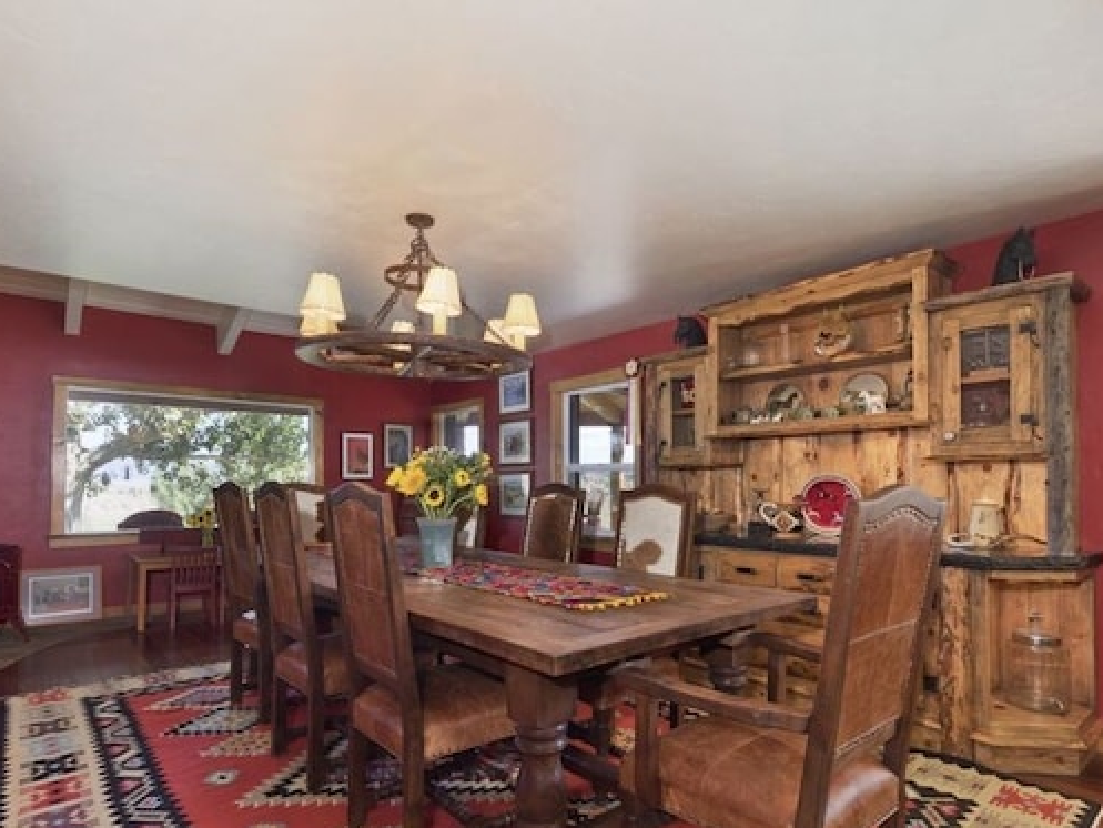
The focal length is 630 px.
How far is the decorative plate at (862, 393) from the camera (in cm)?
333.9
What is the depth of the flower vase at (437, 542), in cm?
268.4
